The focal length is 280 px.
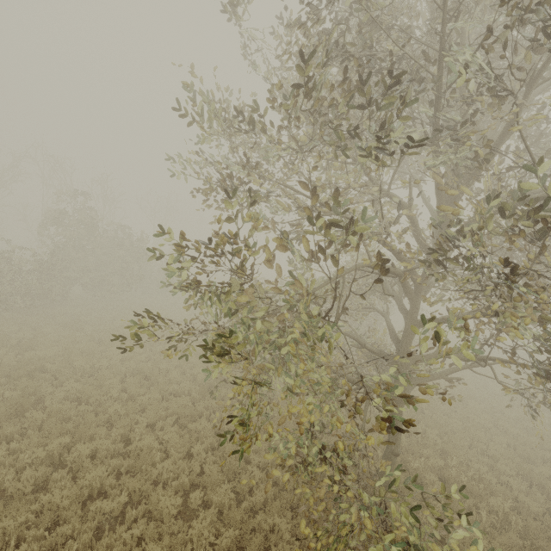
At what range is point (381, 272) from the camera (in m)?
4.36

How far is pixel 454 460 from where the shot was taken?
9.66m

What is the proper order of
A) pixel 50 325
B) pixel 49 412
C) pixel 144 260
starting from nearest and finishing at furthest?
pixel 49 412, pixel 50 325, pixel 144 260

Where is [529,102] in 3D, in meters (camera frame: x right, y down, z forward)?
(6.43, -4.38, 6.99)

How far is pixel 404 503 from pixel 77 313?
752 inches

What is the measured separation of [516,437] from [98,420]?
17812 mm

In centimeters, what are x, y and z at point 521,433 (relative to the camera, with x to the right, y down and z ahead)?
(1113, 715, 1248)

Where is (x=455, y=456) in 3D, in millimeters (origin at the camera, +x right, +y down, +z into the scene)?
(6511, 6573, 9992)

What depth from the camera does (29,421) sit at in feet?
26.7

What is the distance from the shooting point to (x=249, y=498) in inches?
287

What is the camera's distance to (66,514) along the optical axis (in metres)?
5.95

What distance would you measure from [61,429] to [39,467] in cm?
125

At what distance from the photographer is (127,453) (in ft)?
27.0

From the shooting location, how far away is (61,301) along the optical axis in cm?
1955

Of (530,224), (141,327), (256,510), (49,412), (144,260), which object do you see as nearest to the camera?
(530,224)

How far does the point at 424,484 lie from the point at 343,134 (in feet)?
35.3

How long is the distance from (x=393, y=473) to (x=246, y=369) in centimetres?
322

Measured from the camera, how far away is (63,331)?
14.7m

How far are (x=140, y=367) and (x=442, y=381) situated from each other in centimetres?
1774

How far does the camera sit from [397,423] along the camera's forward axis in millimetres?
8344

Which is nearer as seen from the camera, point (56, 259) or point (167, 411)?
point (167, 411)

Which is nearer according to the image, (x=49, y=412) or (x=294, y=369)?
(x=294, y=369)

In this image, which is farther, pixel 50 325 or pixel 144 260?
pixel 144 260
